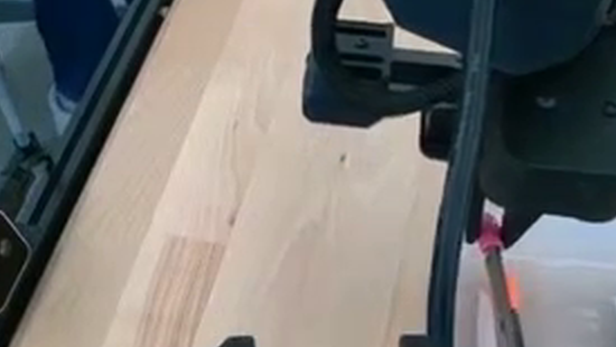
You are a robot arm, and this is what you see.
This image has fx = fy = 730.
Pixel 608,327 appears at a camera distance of thirty-five centimetres.
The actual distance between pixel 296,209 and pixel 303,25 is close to fifteen centimetres.
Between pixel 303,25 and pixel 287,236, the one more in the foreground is pixel 287,236.
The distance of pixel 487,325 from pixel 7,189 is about twenty-six centimetres.
